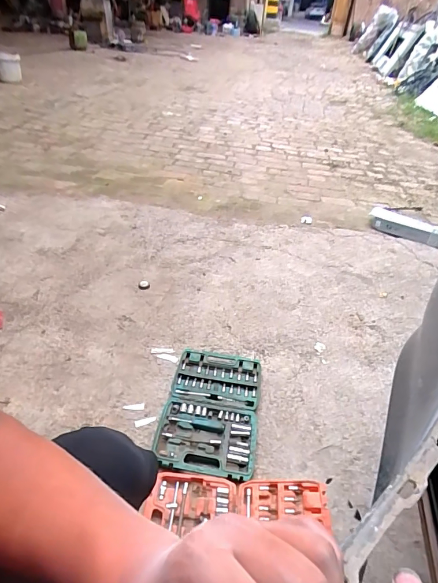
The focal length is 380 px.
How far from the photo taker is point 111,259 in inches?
63.08

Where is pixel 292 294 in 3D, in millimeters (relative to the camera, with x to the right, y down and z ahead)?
(299, 11, 1540)

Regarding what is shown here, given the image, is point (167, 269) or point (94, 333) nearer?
point (94, 333)

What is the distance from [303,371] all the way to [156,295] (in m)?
0.62

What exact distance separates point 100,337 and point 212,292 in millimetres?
472

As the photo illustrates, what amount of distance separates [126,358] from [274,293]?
0.66m

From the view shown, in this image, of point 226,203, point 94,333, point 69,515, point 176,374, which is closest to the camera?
point 69,515

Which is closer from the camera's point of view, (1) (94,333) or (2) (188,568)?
(2) (188,568)

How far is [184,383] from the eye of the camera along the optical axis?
1.09 meters

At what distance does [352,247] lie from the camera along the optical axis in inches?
75.77

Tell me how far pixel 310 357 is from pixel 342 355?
116mm

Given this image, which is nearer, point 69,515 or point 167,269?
point 69,515

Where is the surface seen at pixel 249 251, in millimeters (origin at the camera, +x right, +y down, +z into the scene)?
(147, -192, 1793)

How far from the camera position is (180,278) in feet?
5.09

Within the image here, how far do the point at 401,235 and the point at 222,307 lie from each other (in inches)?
49.47

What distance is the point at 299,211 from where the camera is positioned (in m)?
2.24

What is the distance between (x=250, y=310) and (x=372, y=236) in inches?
39.69

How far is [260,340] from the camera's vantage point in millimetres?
1296

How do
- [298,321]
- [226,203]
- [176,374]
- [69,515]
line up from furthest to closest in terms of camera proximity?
[226,203] → [298,321] → [176,374] → [69,515]

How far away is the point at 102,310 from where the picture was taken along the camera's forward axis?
134.3 centimetres

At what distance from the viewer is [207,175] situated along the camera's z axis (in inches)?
96.52

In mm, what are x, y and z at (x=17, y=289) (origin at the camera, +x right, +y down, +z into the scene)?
(-733, -7, 1369)

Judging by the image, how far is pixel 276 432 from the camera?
1011 mm
